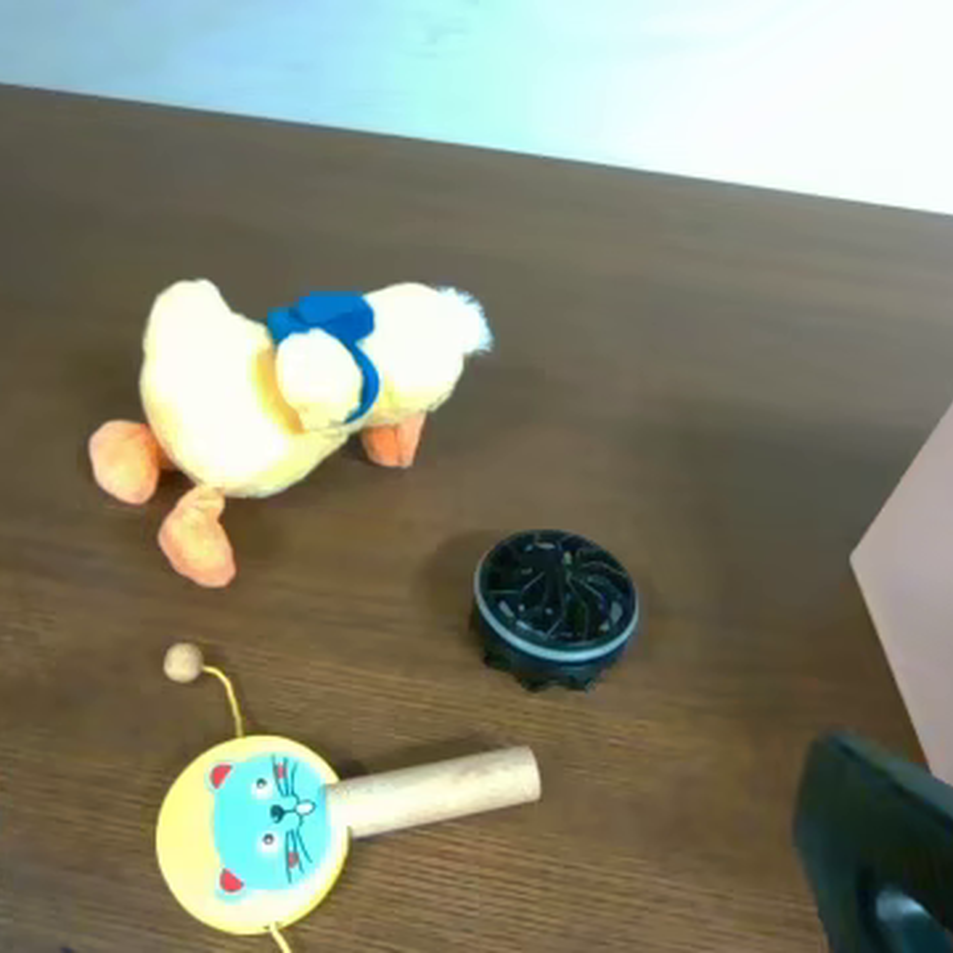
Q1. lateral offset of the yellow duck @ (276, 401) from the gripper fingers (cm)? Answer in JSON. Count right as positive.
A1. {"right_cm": -4}

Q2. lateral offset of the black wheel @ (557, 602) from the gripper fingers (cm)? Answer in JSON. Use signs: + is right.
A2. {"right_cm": 5}

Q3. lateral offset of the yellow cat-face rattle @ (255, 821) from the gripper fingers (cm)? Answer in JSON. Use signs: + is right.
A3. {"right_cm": -4}

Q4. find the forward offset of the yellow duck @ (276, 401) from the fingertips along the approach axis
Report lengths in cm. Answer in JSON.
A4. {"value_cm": 19}

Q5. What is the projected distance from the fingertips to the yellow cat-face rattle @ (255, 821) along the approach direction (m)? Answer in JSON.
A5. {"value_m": 0.09}

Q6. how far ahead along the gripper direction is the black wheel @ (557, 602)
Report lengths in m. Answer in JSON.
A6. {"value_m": 0.15}

